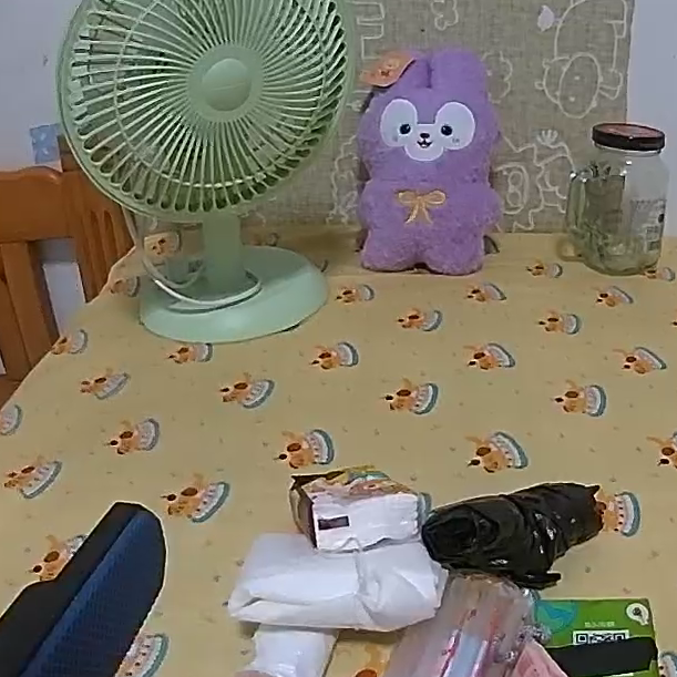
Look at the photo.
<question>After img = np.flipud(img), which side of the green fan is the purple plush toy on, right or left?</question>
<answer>right</answer>
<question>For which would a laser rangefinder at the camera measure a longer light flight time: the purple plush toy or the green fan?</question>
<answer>the purple plush toy</answer>
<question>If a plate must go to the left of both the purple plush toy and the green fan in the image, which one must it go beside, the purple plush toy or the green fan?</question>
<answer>the green fan</answer>
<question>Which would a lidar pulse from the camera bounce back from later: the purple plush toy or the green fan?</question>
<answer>the purple plush toy</answer>
